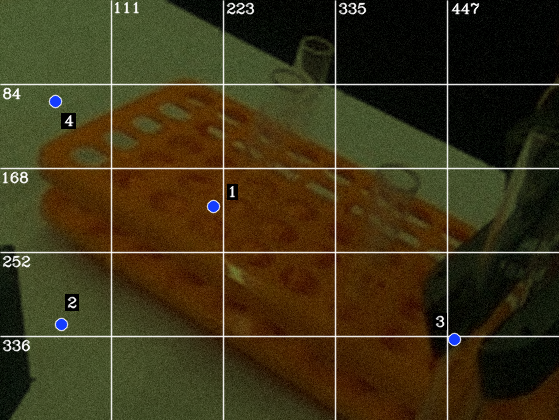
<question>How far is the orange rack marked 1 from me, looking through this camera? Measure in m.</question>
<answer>roughly 0.289 meters</answer>
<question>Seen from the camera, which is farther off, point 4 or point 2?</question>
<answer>point 4</answer>
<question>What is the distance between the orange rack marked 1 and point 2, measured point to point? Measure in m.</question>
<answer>roughly 0.083 meters</answer>
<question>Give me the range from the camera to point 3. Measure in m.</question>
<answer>roughly 0.163 meters</answer>
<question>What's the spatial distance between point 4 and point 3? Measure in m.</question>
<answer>roughly 0.326 meters</answer>
